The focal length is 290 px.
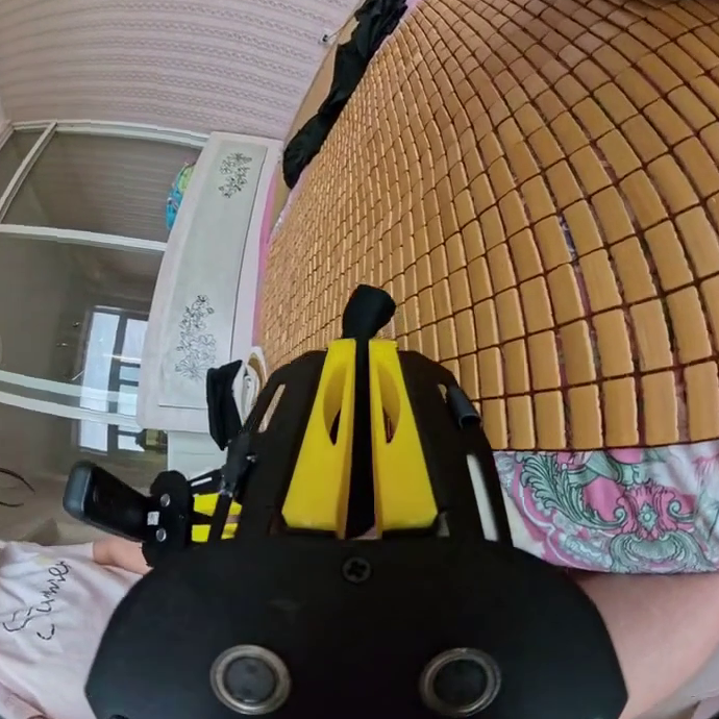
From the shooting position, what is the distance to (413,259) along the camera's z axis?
332 mm

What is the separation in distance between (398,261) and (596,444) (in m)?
0.299

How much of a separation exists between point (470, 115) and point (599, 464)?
0.355 meters

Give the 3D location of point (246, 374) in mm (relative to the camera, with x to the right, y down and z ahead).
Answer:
(-389, 54, 965)

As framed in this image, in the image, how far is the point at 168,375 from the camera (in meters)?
1.266

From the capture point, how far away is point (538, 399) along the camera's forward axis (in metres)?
0.184

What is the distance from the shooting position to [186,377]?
129.4 centimetres

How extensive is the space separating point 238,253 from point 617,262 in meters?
1.656

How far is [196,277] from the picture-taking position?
53.95 inches

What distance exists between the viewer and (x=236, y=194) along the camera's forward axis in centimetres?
151.0

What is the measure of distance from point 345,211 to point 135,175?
7.255 feet

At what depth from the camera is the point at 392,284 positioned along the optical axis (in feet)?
1.209

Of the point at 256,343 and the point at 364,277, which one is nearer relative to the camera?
the point at 364,277

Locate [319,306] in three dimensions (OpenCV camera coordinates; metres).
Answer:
(-0.085, -0.111, 0.608)

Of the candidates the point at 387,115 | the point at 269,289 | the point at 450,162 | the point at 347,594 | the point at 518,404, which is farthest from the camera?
the point at 269,289

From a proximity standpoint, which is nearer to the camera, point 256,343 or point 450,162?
point 450,162

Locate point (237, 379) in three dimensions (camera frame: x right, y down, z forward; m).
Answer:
(-0.410, 0.070, 0.931)

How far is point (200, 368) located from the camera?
1.321 meters

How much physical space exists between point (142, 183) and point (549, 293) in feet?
8.466

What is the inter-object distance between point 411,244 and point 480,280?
0.130 m

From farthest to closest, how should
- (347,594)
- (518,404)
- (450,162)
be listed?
(450,162) → (518,404) → (347,594)

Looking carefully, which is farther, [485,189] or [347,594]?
[485,189]

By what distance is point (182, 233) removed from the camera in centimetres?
136.9
